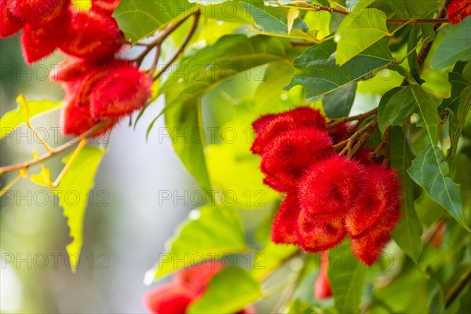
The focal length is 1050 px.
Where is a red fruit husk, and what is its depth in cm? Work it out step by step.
Location: (284, 125)
Opposite edges: (253, 140), (319, 112)
Size in pixels = √((319 − 253)² + (140 − 112)²) = 72 px
Actual size ≈ 4.2 cm
Depth = focal length × actual size / size in pixels = 1050 × 4.2 / 72 = 61.2 cm
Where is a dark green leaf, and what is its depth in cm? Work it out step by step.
Location: (408, 211)
Opposite edges: (397, 126), (414, 261)
Size in pixels = √((414 − 397)² + (261 − 126)²) = 136 px
Actual size ≈ 8.4 cm
Depth = focal length × actual size / size in pixels = 1050 × 8.4 / 136 = 64.9 cm
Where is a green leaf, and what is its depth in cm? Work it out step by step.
Location: (434, 159)
Opposite edges: (415, 85), (465, 228)
Size in pixels = √((465 − 415)² + (228 − 85)²) = 151 px
Actual size ≈ 8.1 cm
Depth = focal length × actual size / size in pixels = 1050 × 8.1 / 151 = 56.3 cm
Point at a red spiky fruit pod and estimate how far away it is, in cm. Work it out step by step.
Location: (376, 202)
Opposite edges: (360, 235), (390, 169)
Size in pixels = √((390 − 360)² + (235 − 169)²) = 72 px
Actual size ≈ 4.1 cm
Depth = focal length × actual size / size in pixels = 1050 × 4.1 / 72 = 59.8 cm
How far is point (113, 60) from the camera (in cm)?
69.0
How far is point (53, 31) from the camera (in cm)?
65.6
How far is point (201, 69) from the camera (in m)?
0.679
